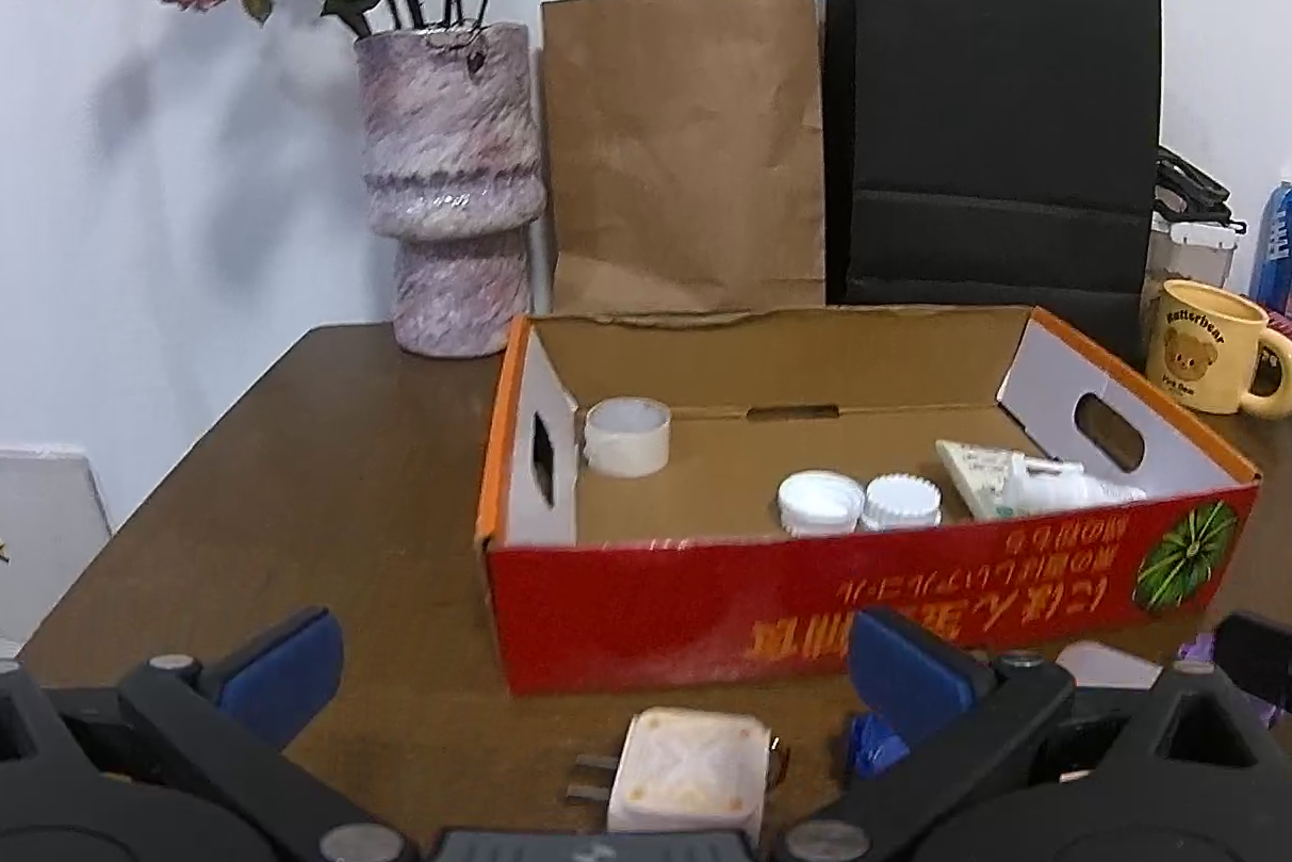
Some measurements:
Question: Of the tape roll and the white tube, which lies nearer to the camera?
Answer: The nearer one is the white tube.

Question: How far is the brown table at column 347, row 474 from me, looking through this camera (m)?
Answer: 0.437 m.

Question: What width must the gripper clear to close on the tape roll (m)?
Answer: It's about 0.046 m across.

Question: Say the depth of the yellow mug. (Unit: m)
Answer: Looks like 0.457 m.

